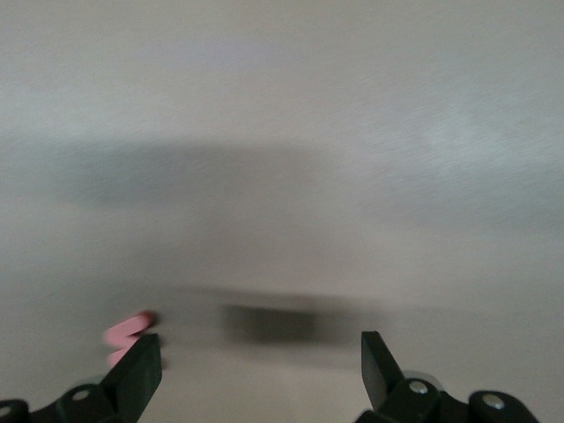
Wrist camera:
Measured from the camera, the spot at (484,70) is 162 mm away.
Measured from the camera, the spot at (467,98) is 164 mm away.
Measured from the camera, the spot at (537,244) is 172 mm away.
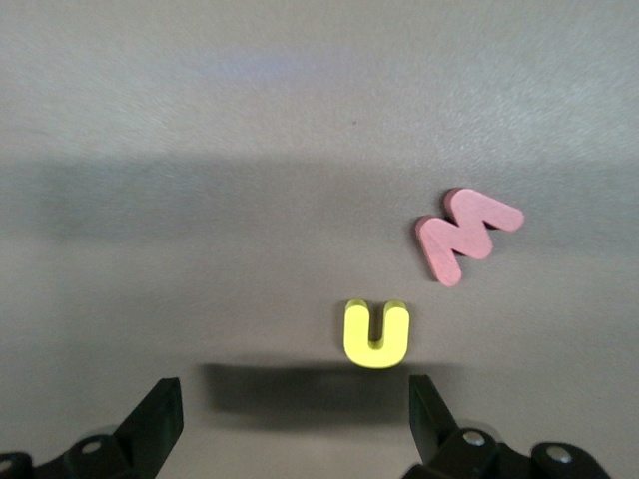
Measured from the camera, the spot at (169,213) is 145 mm away.
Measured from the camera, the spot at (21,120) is 142 mm away.
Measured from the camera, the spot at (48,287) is 154 mm away.
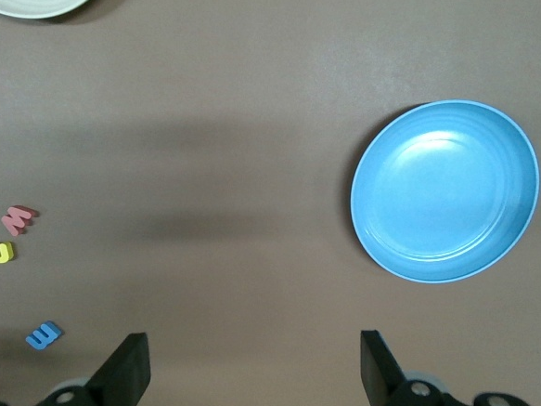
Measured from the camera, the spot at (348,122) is 378 mm away.
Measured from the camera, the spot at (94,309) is 442 mm away.
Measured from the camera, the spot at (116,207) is 408 mm away.
